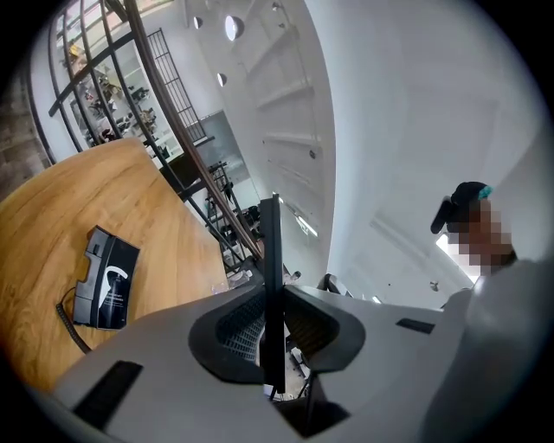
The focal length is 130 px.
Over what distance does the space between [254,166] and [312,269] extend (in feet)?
18.418

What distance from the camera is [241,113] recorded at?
465.0 cm

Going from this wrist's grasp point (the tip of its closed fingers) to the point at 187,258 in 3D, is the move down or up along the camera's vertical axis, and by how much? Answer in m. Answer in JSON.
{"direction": "down", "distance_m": 0.123}

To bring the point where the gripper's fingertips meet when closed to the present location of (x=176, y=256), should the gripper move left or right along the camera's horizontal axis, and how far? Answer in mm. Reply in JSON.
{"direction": "left", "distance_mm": 431}

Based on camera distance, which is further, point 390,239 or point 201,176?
point 390,239

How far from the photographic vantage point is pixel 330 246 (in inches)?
86.00

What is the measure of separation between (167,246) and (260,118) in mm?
6462

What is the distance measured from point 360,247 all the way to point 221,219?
3.626 m

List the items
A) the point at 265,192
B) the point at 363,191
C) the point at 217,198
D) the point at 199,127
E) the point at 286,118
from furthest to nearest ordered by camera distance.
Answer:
the point at 265,192
the point at 199,127
the point at 286,118
the point at 363,191
the point at 217,198

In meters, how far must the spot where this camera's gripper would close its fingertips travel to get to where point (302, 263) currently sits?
5.234

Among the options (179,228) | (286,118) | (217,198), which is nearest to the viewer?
(179,228)

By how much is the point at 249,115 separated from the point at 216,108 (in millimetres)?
1507

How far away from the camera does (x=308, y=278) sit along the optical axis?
4558 millimetres

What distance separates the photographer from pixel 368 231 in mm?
2718

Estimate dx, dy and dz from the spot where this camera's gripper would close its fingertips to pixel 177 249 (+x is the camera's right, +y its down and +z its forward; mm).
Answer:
(-448, 72, 391)

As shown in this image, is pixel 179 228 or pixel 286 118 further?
pixel 286 118

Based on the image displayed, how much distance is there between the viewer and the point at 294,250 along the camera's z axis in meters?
5.440

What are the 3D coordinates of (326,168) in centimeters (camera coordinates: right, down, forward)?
(57.6, -59.9, 135.2)

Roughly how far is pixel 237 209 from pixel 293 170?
298.4 centimetres

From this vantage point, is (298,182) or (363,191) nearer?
(363,191)

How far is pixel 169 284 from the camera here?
35.9 centimetres

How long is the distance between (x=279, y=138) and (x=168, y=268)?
5.202 meters

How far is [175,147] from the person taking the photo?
4328mm

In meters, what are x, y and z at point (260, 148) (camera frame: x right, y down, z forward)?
(-0.743, -3.615, 5.933)

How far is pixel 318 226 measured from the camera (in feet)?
15.152

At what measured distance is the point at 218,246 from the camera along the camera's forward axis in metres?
1.057

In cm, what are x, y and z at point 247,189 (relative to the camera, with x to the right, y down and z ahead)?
(-155.2, -180.7, 703.0)
